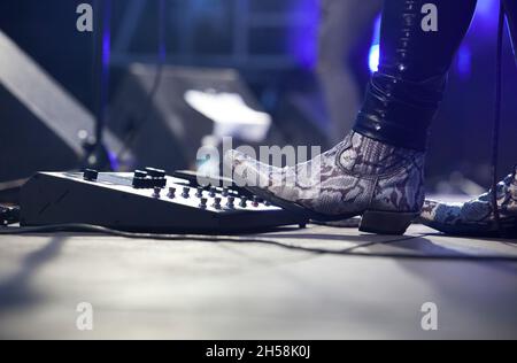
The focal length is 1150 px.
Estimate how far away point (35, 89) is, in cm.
248.4
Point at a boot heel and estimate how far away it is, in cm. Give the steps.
Pixel: (386, 222)
Edge pixels: (361, 223), (417, 216)
Apparent size = √((417 - 361)² + (223 - 216)²) = 56 px
Physical size ≈ 8.3 cm
Depth = focal length × physical size / apparent size = 1150 × 8.3 / 56 = 170.4 cm
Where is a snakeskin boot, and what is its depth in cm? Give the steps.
Pixel: (344, 183)
Edge pixels: (233, 176), (422, 190)
Apparent size = √((422 - 233)² + (190 - 176)²) = 190 px
Physical size ≈ 27.6 cm
Depth = focal length × physical size / apparent size = 1150 × 27.6 / 190 = 167.1 cm
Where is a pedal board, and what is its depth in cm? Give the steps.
Pixel: (145, 205)
Edge pixels: (21, 195), (306, 221)
Apparent size = √((306 - 21)² + (221 - 195)²) = 286 px
Physical size ≈ 41.2 cm
Depth = focal length × physical size / apparent size = 1150 × 41.2 / 286 = 165.7 cm
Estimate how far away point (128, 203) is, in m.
1.631
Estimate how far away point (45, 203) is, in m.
1.690
